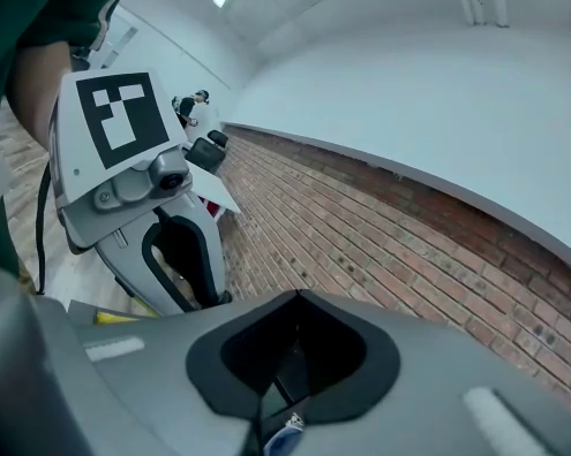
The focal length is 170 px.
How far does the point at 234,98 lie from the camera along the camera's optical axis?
10.099 ft

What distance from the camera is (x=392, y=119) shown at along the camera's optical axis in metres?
0.622

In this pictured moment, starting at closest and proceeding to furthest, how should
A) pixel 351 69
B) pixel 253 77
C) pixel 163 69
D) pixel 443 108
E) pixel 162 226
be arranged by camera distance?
pixel 162 226, pixel 443 108, pixel 351 69, pixel 163 69, pixel 253 77

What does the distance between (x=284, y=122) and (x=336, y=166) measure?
0.679 m

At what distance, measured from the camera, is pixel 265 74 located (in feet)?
7.824

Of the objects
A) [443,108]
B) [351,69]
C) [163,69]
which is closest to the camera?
[443,108]

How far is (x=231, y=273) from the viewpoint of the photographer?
4.370ft

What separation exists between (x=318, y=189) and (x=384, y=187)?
1.264 ft

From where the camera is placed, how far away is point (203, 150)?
2.319 metres

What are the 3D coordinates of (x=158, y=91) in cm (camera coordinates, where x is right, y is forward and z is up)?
(-9.6, 9.0, 9.5)

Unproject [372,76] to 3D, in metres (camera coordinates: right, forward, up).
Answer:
(0.532, 0.770, 0.943)

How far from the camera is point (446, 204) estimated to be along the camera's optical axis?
51.3 centimetres

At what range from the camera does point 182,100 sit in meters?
2.176

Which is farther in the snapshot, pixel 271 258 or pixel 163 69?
pixel 163 69

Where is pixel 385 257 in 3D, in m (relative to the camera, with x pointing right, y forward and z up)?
(0.404, 0.643, -0.128)

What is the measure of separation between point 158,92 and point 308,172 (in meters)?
1.077

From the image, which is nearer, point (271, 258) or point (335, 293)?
point (335, 293)

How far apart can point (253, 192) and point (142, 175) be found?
4.680ft

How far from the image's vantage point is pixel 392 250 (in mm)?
630

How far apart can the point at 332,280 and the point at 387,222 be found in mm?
354

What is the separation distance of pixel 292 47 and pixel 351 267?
3617 millimetres

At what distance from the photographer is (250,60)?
2.779m
